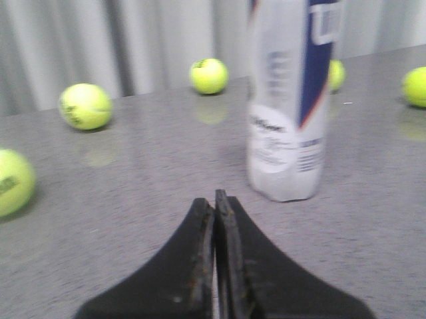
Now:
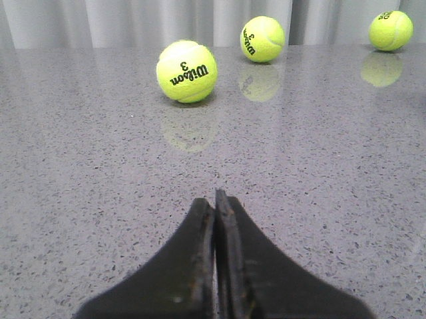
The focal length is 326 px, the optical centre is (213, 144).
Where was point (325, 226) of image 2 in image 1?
out of view
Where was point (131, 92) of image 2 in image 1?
out of view
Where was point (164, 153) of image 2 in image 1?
out of view
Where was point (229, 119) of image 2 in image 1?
[53, 230]
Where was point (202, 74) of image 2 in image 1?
[8, 187]
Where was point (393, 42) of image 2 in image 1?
[215, 87]
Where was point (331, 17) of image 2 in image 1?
[159, 64]
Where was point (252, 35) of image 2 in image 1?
[75, 107]
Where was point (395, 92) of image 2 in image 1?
[218, 149]
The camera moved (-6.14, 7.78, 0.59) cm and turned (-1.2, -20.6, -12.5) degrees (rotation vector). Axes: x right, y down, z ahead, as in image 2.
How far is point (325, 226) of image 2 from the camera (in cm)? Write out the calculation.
Same point in image 1: out of view, so can't triangulate
Depth: about 20.0 cm
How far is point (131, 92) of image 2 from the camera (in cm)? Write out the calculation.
Same point in image 1: out of view, so can't triangulate
Depth: about 41.6 cm
